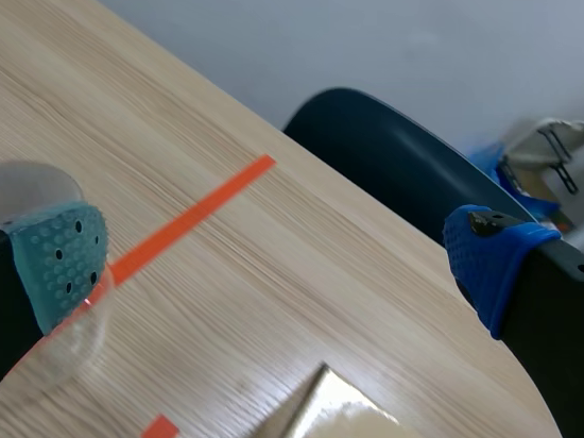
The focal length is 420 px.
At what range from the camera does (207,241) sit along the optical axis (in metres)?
0.420

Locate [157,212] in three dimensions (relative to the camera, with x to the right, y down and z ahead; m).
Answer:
(-0.133, -0.007, 0.420)

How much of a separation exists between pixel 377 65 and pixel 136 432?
1238 mm

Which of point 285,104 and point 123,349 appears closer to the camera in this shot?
point 123,349

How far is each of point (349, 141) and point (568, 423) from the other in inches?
21.62

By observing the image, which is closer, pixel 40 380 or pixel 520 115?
pixel 40 380

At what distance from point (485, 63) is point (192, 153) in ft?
4.558

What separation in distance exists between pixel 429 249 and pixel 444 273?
0.038 m

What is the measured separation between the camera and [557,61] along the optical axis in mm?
1647

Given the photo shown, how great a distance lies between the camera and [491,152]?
75.27 inches

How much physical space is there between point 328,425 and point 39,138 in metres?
0.384

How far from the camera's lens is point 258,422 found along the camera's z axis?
326mm

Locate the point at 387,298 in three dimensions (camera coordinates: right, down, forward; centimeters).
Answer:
(10.6, 8.8, 46.0)

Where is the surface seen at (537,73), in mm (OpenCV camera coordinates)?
(1030, -609, 1662)

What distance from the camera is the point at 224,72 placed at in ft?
3.628

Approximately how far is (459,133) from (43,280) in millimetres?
1891

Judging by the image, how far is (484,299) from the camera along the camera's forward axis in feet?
0.300

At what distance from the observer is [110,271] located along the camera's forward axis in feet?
1.188

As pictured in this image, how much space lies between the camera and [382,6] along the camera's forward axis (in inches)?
44.56

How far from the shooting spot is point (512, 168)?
1958mm

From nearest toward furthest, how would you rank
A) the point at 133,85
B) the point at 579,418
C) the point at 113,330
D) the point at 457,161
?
the point at 579,418, the point at 113,330, the point at 133,85, the point at 457,161

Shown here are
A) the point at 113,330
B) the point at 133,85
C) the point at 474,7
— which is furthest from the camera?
the point at 474,7
